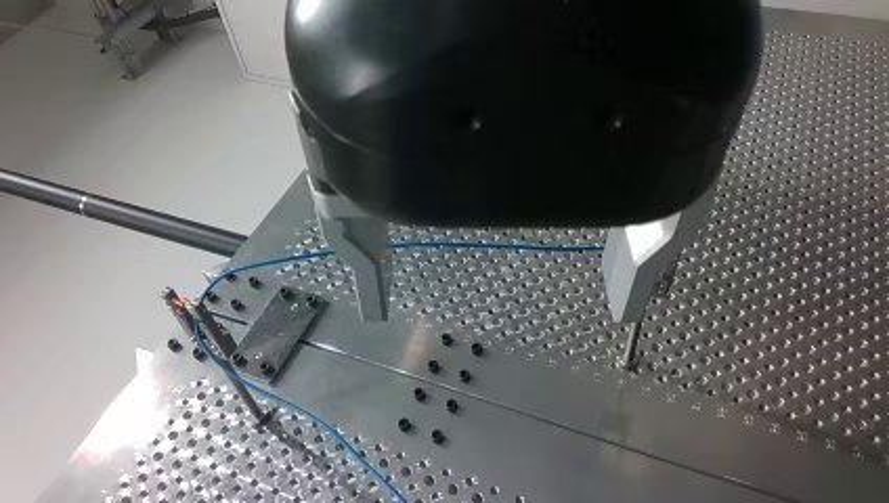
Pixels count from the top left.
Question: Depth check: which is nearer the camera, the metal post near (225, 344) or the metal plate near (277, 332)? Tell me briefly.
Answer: The metal post is closest.

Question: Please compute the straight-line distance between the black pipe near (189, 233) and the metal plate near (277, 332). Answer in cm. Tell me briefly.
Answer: Looks like 22.6 cm.

